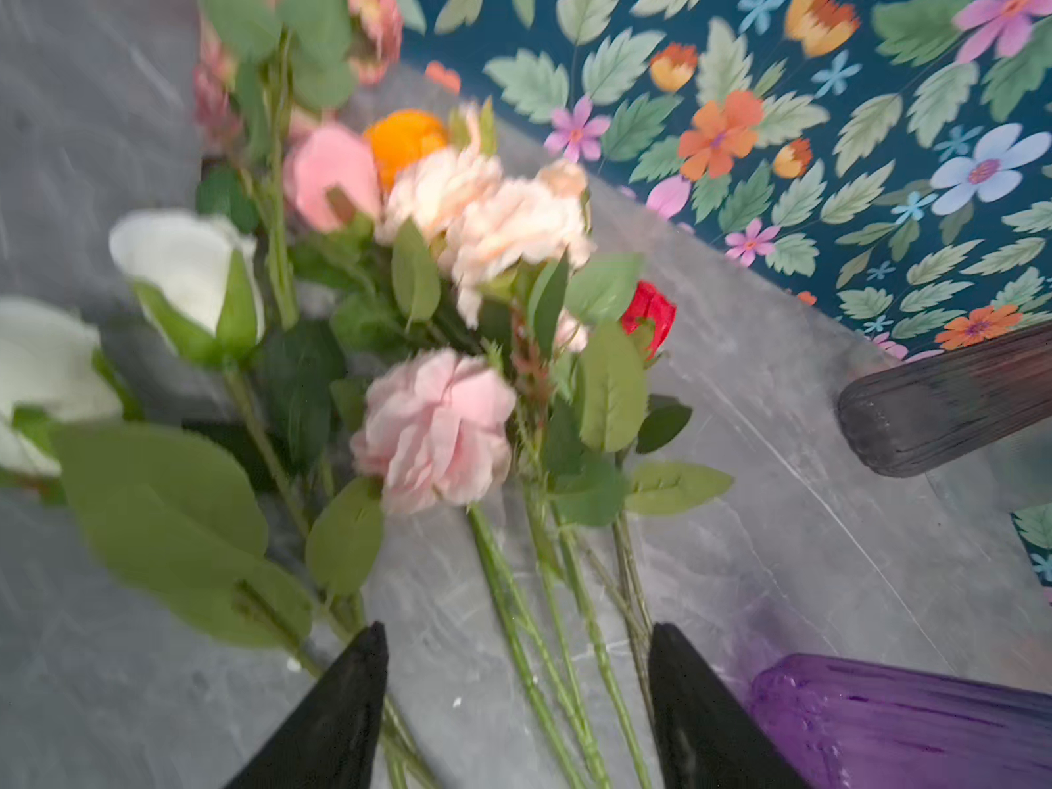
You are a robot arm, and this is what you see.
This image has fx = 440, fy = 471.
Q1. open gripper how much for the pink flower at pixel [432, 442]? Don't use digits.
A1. Three inches

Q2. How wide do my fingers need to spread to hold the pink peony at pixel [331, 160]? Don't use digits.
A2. Two inches

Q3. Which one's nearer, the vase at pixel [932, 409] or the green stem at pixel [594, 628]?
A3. The green stem

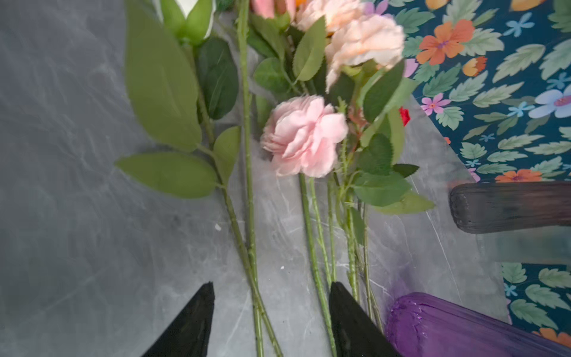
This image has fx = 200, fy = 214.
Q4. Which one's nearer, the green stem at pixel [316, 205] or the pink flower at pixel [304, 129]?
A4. The pink flower

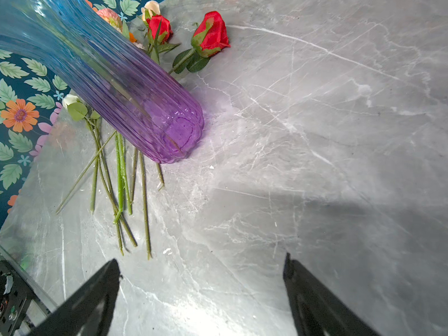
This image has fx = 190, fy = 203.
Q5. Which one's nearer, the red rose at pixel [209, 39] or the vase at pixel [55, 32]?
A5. The vase

